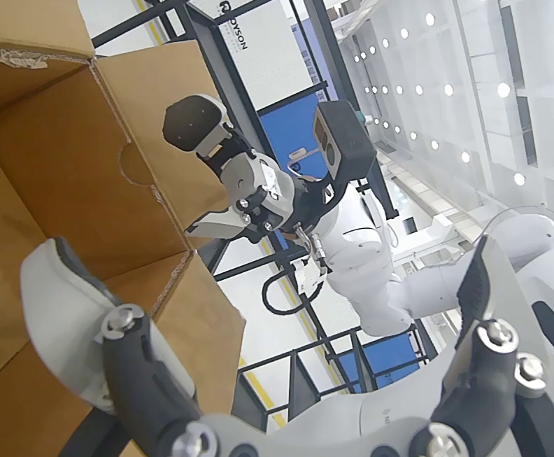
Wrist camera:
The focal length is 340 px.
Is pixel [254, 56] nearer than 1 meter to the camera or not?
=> No.
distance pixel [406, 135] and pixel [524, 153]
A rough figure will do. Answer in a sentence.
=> It's about 2.3 meters.
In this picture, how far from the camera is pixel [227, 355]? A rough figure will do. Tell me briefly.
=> Somewhere near 0.4 meters.
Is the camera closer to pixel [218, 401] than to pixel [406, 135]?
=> Yes.
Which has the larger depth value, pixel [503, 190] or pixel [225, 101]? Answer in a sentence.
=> Pixel [503, 190] sits farther back.
